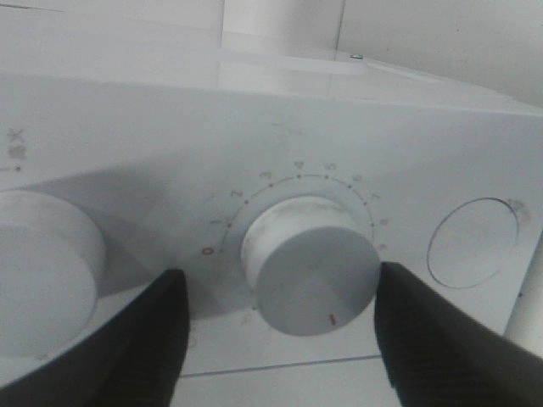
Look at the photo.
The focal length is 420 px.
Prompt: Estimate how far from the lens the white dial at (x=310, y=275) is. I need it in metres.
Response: 0.114 m

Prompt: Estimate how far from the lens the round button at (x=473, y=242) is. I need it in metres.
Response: 0.144 m

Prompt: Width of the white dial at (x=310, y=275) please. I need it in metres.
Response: 0.034 m

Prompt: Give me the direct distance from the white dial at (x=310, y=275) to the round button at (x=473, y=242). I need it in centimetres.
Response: 6.5 cm

